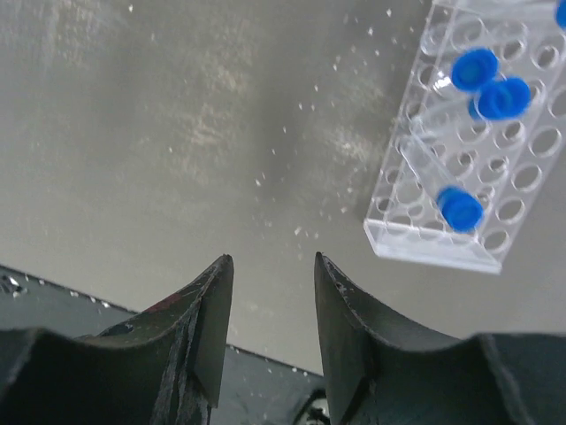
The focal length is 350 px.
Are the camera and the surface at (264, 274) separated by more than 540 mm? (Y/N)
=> N
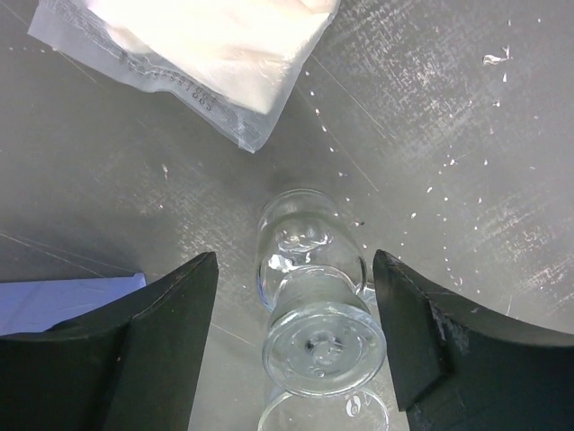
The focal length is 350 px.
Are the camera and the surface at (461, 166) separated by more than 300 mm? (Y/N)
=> N
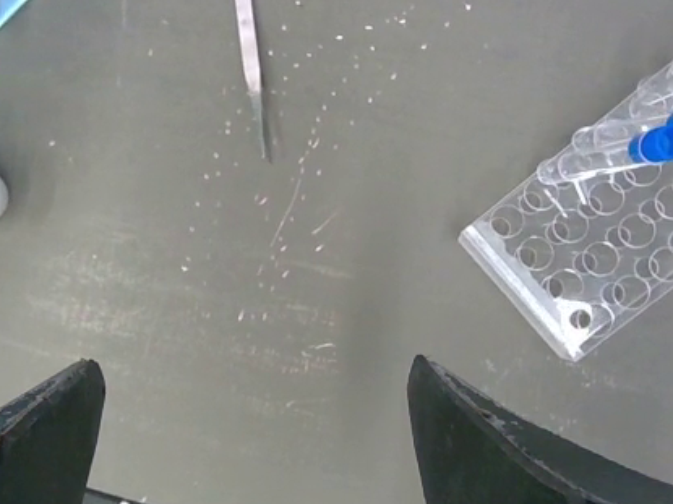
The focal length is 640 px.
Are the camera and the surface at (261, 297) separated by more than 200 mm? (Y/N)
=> Y
